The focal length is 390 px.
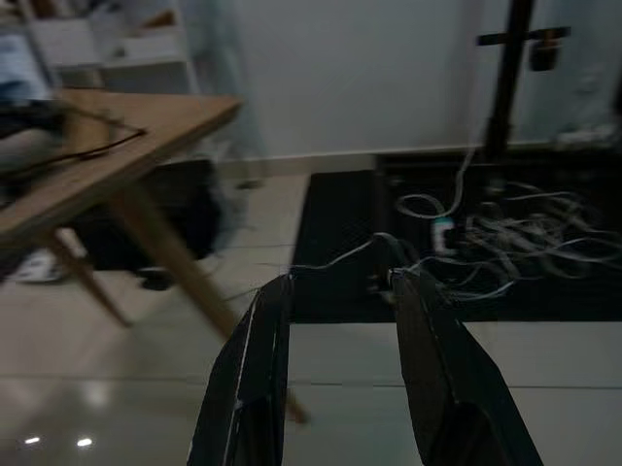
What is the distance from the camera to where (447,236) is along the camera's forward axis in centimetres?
125.6

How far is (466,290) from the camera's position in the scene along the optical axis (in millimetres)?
1092

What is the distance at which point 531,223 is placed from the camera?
1.28 meters

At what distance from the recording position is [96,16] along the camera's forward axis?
1258 millimetres

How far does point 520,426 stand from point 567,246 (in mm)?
1337

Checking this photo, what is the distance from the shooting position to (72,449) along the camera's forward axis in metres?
0.88

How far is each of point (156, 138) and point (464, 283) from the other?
0.94 metres

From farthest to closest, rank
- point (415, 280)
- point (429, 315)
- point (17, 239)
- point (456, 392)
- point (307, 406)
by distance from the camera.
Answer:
point (307, 406)
point (17, 239)
point (415, 280)
point (429, 315)
point (456, 392)

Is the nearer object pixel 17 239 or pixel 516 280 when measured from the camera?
pixel 17 239

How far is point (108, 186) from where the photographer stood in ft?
1.24

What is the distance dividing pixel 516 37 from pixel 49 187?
1.31m

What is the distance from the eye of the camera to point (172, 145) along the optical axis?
1.418 ft

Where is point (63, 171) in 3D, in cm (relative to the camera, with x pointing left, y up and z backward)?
(24.3, 5.9, -38.8)

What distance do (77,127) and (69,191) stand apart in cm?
13.5

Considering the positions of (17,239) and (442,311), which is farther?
(17,239)

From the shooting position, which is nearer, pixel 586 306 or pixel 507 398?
pixel 507 398

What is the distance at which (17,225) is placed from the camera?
0.31 metres

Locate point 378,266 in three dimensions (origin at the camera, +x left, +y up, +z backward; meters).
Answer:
(-0.180, -0.095, -1.052)

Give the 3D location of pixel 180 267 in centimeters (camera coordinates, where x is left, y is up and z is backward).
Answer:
(18.9, -5.4, -57.5)

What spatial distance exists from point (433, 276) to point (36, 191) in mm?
1006

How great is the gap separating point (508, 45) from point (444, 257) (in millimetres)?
682

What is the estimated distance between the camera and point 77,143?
42.4 centimetres

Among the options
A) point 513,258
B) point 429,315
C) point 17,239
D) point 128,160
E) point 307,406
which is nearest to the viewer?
point 429,315
